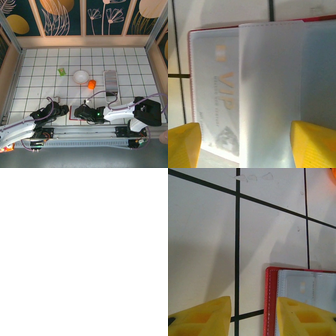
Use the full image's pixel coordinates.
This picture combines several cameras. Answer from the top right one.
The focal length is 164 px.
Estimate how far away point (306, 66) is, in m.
0.09
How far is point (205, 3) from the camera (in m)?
0.13
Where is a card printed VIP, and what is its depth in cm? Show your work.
Location: (220, 102)
Edge pixels: (213, 31), (215, 153)
Apparent size = sqrt((215 - 213)**2 + (153 - 31)**2) = 122 px
Real size ~ 9.5 cm
Depth = focal length * real size / apparent size = 164 * 9.5 / 122 = 12.8 cm
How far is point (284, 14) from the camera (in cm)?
9.7
